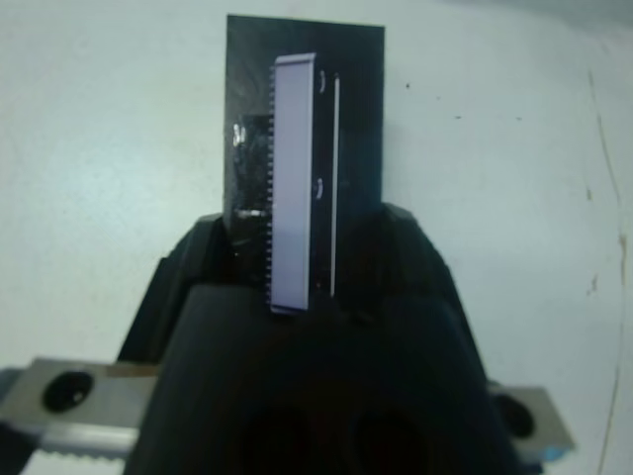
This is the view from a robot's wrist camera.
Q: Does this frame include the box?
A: Yes
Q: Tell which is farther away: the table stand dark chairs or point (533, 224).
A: Not visible
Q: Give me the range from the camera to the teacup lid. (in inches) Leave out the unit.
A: Not in view
